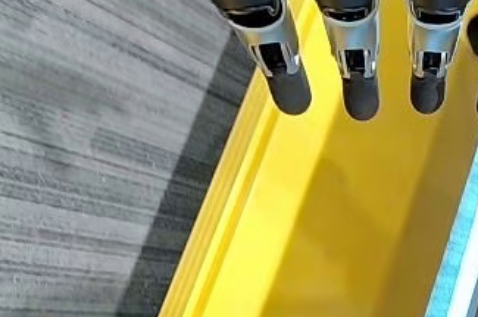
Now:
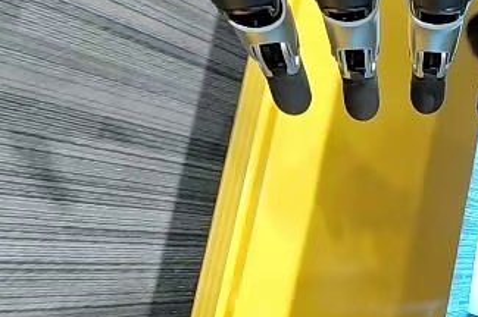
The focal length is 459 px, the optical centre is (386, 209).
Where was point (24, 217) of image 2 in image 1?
[1, 217]
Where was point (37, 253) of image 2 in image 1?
[9, 252]
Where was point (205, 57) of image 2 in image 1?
[207, 81]
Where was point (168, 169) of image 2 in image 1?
[153, 184]
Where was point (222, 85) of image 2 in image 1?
[220, 109]
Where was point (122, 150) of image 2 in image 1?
[111, 161]
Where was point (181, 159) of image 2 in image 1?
[168, 175]
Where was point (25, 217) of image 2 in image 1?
[3, 217]
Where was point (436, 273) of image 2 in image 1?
out of view
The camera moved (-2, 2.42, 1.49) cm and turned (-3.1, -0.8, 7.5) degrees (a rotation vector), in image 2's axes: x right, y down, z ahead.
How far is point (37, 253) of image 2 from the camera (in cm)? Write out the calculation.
In image 1: (9, 252)
Lens distortion: small
With the camera's turn undone = (9, 252) rotated by (3.1, 0.8, -7.5) degrees = (29, 274)
Parallax in y = 274 - 253 = 21 px
Pixels from centre = 274 - 209 = 65 px
Depth = (focal length · move down - pixels from centre · move ahead) / parallax = (459 · 2.42 - 65 · 1.49) / 21 = (1110.78 - 96.85) / 21 = 1013.93 / 21 = 48.3 cm
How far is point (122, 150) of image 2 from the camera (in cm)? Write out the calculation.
In image 1: (111, 161)
Lens distortion: small
With the camera's turn undone = (111, 161) rotated by (3.1, 0.8, -7.5) degrees = (113, 172)
Parallax in y = 172 - 150 = 22 px
Pixels from centre = 172 - 209 = -37 px
Depth = (focal length · move down - pixels from centre · move ahead) / parallax = (459 · 2.42 - (-37) · 1.49) / 22 = (1110.78 - (-55.13)) / 22 = 1165.91 / 22 = 53.0 cm
